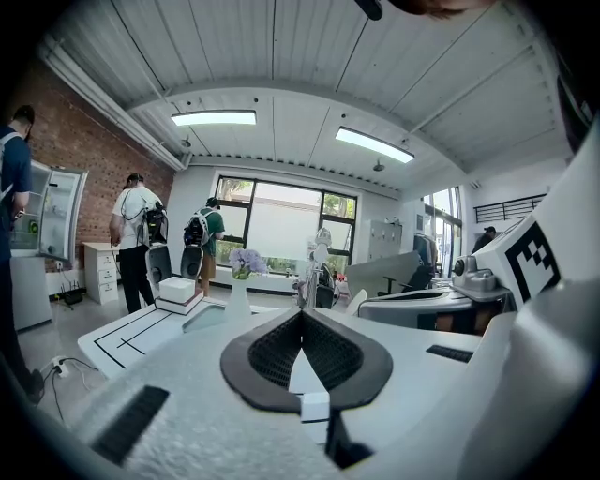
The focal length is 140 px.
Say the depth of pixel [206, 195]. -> 2.71 meters
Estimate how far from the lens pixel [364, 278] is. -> 2.44 meters
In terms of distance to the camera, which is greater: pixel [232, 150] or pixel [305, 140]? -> pixel [232, 150]
